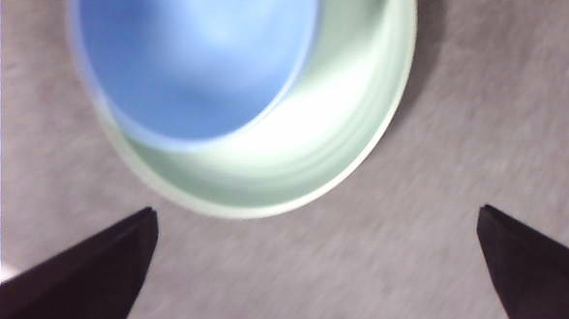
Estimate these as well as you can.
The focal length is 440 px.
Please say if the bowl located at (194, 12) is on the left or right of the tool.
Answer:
left
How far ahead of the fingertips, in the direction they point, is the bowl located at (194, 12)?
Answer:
about 171 millimetres
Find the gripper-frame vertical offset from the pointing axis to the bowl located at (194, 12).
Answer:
34 millimetres up
